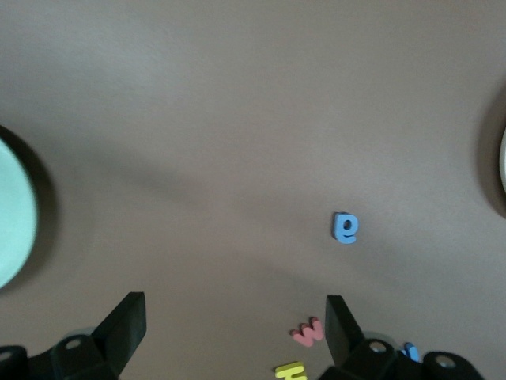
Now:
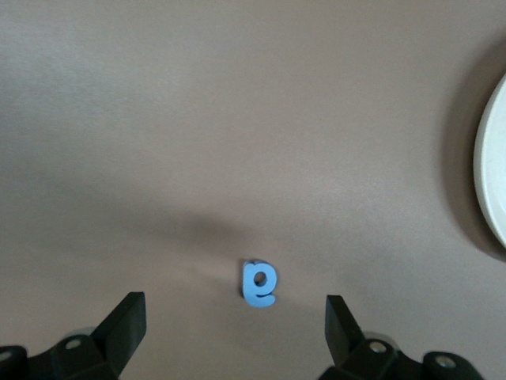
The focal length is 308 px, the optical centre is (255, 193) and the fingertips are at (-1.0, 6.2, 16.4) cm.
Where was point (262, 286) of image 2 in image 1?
[348, 230]
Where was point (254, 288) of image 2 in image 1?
[342, 230]
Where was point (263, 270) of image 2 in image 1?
[350, 219]
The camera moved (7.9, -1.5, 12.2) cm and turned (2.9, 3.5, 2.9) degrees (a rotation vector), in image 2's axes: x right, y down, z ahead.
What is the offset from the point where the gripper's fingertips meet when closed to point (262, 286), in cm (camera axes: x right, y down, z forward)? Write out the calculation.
In image 1: (348, 230)
Lens distortion: small
Without the rotation = (348, 230) rotated by (-2.9, -3.5, -2.9) degrees = (331, 241)
Disparity in x = 331 - 262 = 69 px
Pixels from centre = 331 - 255 = 76 px
Depth = (focal length · move right - pixels from centre · move ahead) / disparity = (308 · 7.9 - 76 · 12.2) / 69 = (2433.2 - 927.2) / 69 = 1506 / 69 = 21.8 cm
Right of the camera = (x - centre x) · depth / focal length = (262 - 255) · 21.8 / 308 = 0.5 cm
Down from the camera = (y - centre y) · depth / focal length = (286 - 193) · 21.8 / 308 = 6.6 cm
From the fingertips = (right, down, depth) - fingertips = (0.5, 6.6, 21.8) - (-1.0, 6.2, 16.4) = (1.5, 0.4, 5.4) cm
Between the fingers? no
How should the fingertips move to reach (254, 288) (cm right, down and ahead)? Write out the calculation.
In image 1: (342, 230)
Lens distortion: small
Without the rotation = (342, 230) rotated by (-2.9, -3.5, -2.9) degrees = (325, 241)
Disparity in x = 325 - 254 = 71 px
Pixels from centre = 325 - 255 = 70 px
Depth = (focal length · move right - pixels from centre · move ahead) / disparity = (308 · 7.9 - 70 · 12.2) / 71 = (2433.2 - 854) / 71 = 1579.2 / 71 = 22.2 cm
Right of the camera = (x - centre x) · depth / focal length = (254 - 255) · 22.2 / 308 = -0.1 cm
Down from the camera = (y - centre y) · depth / focal length = (288 - 193) · 22.2 / 308 = 6.8 cm
From the fingertips = (right, down, depth) - fingertips = (-0.1, 6.8, 22.2) - (-1.0, 6.2, 16.4) = (0.9, 0.6, 5.8) cm
Between the fingers? no
